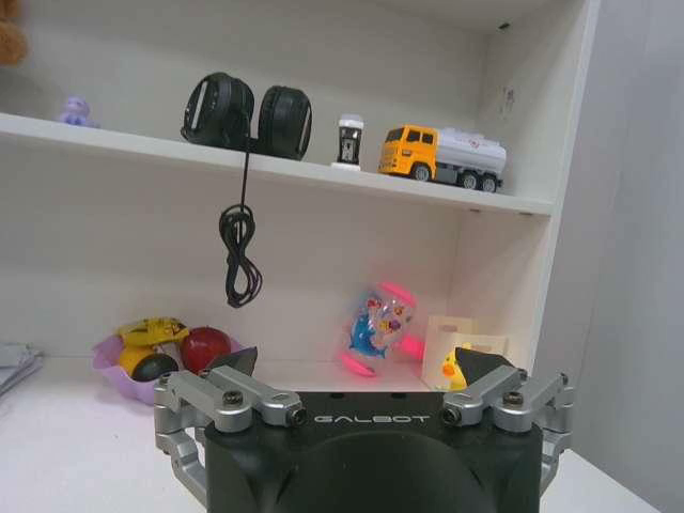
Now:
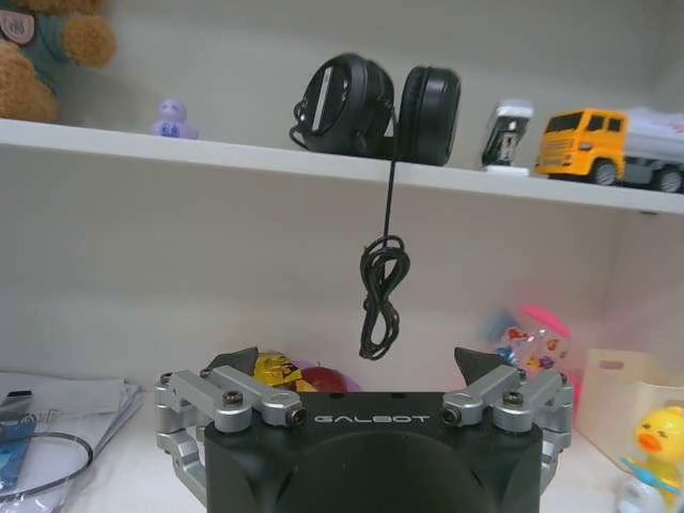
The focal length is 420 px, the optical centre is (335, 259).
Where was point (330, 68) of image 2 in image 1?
[206, 83]
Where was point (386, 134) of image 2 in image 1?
[246, 133]
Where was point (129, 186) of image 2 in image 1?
[38, 171]
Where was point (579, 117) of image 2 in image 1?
[402, 131]
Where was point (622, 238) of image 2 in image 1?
[461, 231]
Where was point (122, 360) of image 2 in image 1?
[25, 328]
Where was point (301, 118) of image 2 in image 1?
[187, 119]
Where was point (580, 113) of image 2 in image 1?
[403, 128]
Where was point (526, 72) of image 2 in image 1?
[382, 97]
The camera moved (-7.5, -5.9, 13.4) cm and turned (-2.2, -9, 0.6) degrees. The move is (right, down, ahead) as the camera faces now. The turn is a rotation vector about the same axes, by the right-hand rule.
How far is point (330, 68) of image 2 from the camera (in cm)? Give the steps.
Same point in image 1: (206, 83)
Lens distortion: small
Without the rotation = (206, 83) rotated by (2.2, 9, -0.6) degrees = (272, 71)
Parallax in x = 272 - 330 = -58 px
Pixels from centre = 272 - 335 = -63 px
Depth = (focal length * move right - pixels from centre * move ahead) / parallax = (420 * (-7.5) - (-63) * 13.4) / (-58) = (-3150 - (-844.2)) / (-58) = -2305.8 / (-58) = 39.8 cm
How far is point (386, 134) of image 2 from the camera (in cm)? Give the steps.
Same point in image 1: (246, 133)
Lens distortion: small
Without the rotation = (246, 133) rotated by (2.2, 9, -0.6) degrees = (311, 119)
Parallax in x = 311 - 386 = -75 px
Pixels from centre = 311 - 335 = -24 px
Depth = (focal length * move right - pixels from centre * move ahead) / parallax = (420 * (-7.5) - (-24) * 13.4) / (-75) = (-3150 - (-321.6)) / (-75) = -2828.4 / (-75) = 37.7 cm
